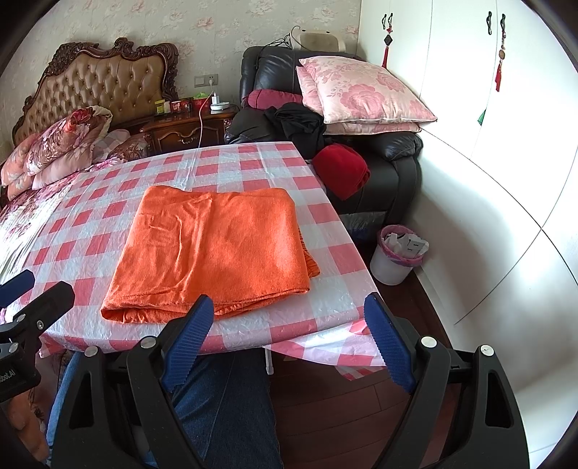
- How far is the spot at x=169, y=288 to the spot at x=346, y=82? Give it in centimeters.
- 93.6 centimeters
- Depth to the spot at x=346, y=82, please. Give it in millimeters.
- 724 millimeters
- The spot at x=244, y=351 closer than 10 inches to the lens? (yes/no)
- no
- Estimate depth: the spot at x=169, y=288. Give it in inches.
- 9.2 inches
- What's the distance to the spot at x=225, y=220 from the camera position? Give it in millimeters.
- 321 millimeters
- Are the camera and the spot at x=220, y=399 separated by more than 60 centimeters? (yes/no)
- no
